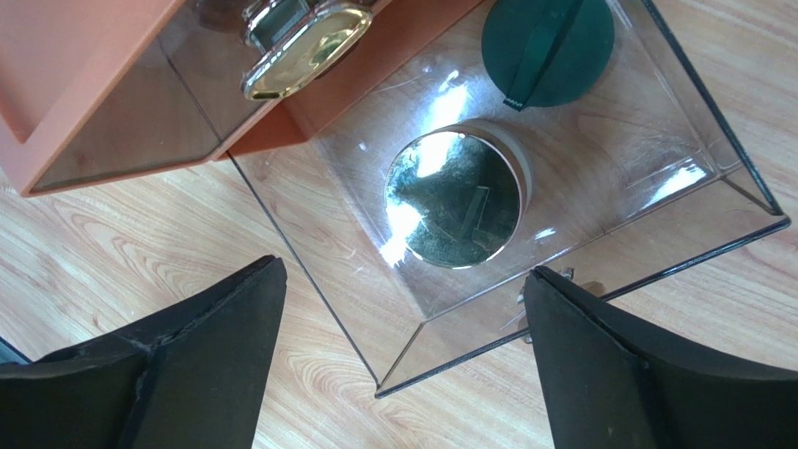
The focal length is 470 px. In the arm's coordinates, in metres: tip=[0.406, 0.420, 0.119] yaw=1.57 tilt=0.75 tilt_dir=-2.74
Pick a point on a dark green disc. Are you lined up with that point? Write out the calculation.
Dark green disc: at (548, 34)
Spot straight below the gripper: (430, 249)
Error right in the picture ~ 0.035 m
Error up in the picture ~ 0.081 m
Picture right, in the arm's axes = (cos(yaw), sin(yaw)) = (cos(1.57), sin(1.57)) = (0.001, 1.000)
Picture up, in the arm's axes = (-sin(yaw), cos(yaw)) = (-1.000, 0.001)
Move = error right * picture right + error up * picture up = 0.035 * (0.001, 1.000) + 0.081 * (-1.000, 0.001) = (-0.081, 0.035) m
Target = tip + move = (0.406, 0.420) + (-0.081, 0.035) = (0.325, 0.455) m
Length of the move = sqrt((-0.081)**2 + 0.035**2) = 0.088 m
Lined up (within 0.02 m)? 0.088 >= 0.02, so no
